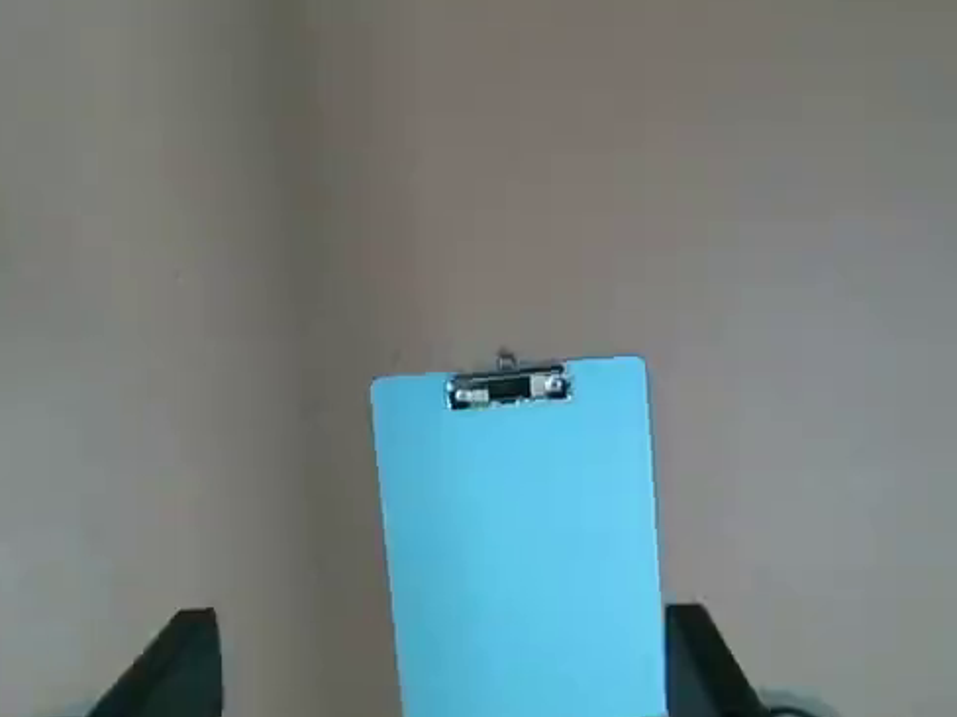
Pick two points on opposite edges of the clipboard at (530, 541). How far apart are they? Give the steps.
Physical span ~ 22.1 cm
Endpoints: (387, 554), (656, 530)
Span in the image = sqrt((656 - 387)**2 + (554 - 530)**2) = 270 px
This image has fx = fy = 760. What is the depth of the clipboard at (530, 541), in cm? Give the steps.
Depth = focal length * physical span / span in the image = 760 * 22.1 / 270 = 62.2 cm
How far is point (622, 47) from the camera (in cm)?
59.7
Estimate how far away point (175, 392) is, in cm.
60.2
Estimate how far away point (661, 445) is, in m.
0.621
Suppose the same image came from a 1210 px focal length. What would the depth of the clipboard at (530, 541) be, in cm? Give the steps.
Depth = focal length * physical span / span in the image = 1210 * 22.1 / 270 = 99.0 cm
